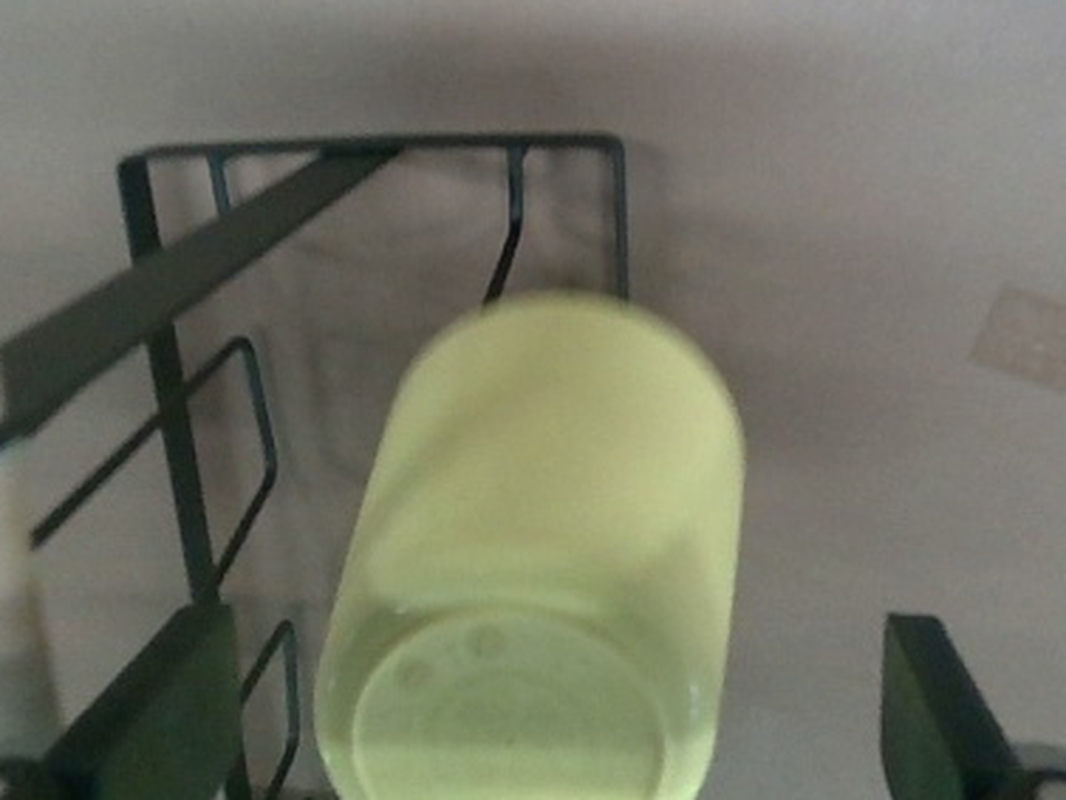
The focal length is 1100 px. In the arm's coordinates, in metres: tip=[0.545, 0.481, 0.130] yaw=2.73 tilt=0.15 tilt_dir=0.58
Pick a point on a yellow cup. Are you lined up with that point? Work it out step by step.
Yellow cup: at (518, 679)
Going straight down, the gripper lands at: (571, 637)
Gap right in the picture ≈ -0.006 m
Gap up in the picture ≈ -0.001 m
Picture right, in the arm's axes = (cos(yaw), sin(yaw)) = (cos(2.73), sin(2.73)) = (-0.916, 0.400)
Picture up, in the arm's axes = (-sin(yaw), cos(yaw)) = (-0.400, -0.916)
Move = gap right × picture right + gap up × picture up = -0.006 × (-0.916, 0.400) + (-0.001) × (-0.400, -0.916) = (0.006, -0.001) m
New position = tip + move = (0.545, 0.481) + (0.006, -0.001) = (0.551, 0.480) m
Distance to move = √(0.006² + (-0.001)²) = 0.006 m
Lined up (within 0.02 m)? 0.006 < 0.02, so yes
